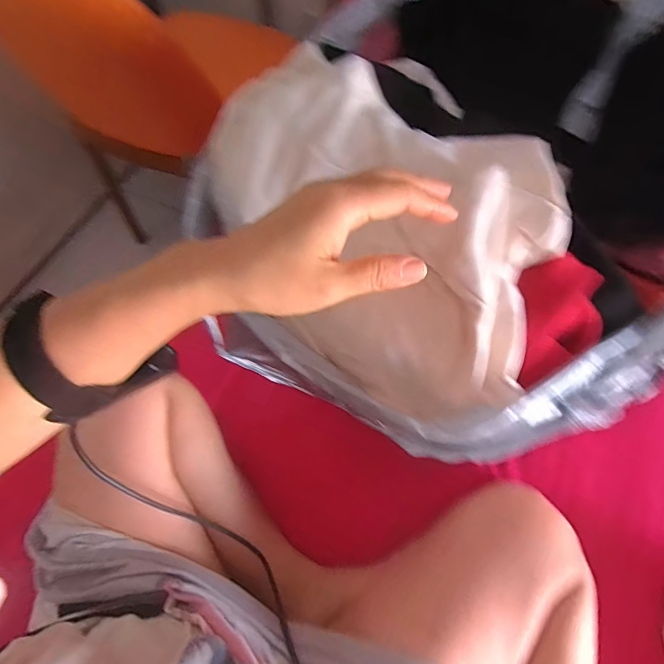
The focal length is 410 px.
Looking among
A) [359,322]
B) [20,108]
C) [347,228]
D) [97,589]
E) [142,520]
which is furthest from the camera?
[20,108]

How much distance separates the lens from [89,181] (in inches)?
50.40

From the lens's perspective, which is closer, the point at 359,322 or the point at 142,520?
the point at 359,322

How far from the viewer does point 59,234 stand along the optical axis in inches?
49.07

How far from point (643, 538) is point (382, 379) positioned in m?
0.402

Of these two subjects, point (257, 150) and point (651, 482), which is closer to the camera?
point (257, 150)

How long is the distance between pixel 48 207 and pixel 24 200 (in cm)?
6.9

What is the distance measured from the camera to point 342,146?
1.187 feet

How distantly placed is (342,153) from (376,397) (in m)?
0.216

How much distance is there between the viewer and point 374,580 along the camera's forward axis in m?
0.473

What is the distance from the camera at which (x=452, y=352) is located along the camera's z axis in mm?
318

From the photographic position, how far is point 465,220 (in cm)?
30.2

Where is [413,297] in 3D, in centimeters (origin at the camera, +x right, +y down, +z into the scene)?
(6.4, -2.7, 32.4)

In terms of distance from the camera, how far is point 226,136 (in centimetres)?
40.0

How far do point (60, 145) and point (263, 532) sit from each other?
1324mm

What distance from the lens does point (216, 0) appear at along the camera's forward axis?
1.337 meters

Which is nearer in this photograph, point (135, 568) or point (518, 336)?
point (518, 336)

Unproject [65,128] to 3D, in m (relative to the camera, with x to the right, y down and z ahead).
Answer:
(-0.787, -0.602, 1.221)

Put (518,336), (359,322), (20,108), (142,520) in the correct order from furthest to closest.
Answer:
(20,108) → (142,520) → (359,322) → (518,336)

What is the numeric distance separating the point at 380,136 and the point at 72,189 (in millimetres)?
1235

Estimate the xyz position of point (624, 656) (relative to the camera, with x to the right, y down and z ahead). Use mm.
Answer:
(319, 353, 450)

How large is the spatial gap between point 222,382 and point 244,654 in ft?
1.092

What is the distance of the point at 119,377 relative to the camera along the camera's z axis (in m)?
0.252
